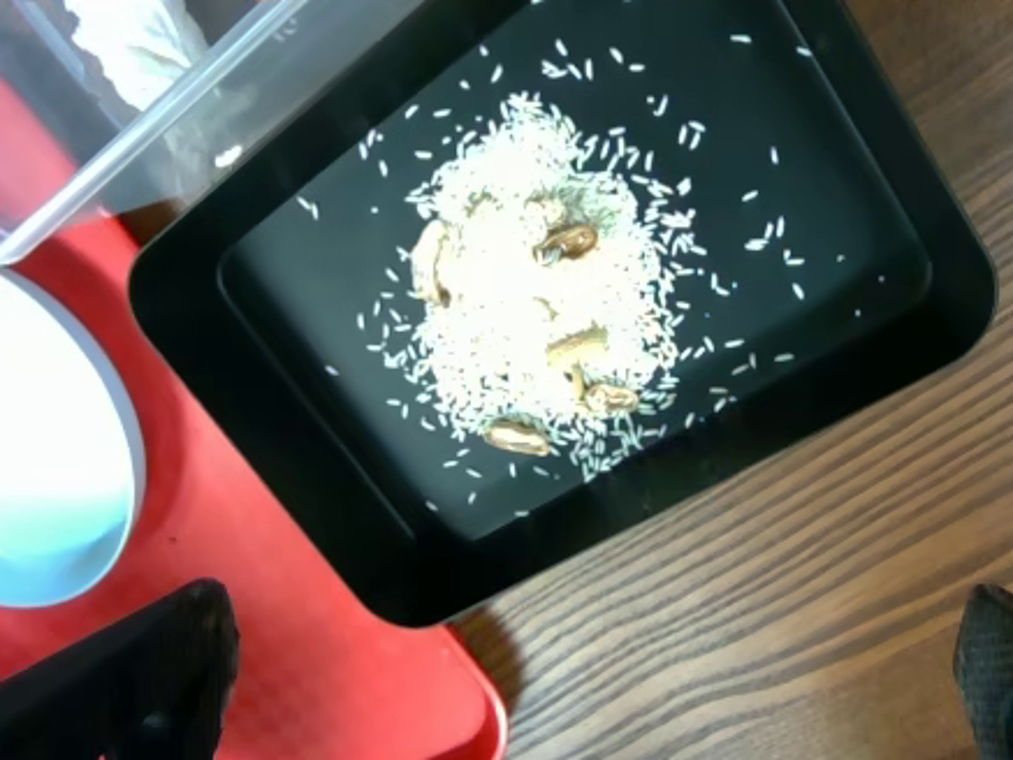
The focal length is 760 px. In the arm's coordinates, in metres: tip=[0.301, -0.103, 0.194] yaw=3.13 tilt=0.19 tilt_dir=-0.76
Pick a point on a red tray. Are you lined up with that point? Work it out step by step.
Red tray: pixel (362, 689)
Spot straight below the gripper: (674, 281)
Gap right in the image ~ -0.151 m
Gap up in the image ~ -0.216 m
Image right, in the arm's axes = (cos(yaw), sin(yaw)) = (cos(3.13), sin(3.13)) = (-1.000, 0.012)
Image up, in the arm's axes = (-sin(yaw), cos(yaw)) = (-0.012, -1.000)
Move = gap right * image right + gap up * image up = -0.151 * (-1.000, 0.012) + (-0.216) * (-0.012, -1.000) = (0.154, 0.214) m
New position = tip + move = (0.301, -0.103) + (0.154, 0.214) = (0.455, 0.111) m
Distance to move = sqrt(0.154**2 + 0.214**2) = 0.264 m
Lined up (within 0.02 m)? 0.264 >= 0.02, so no
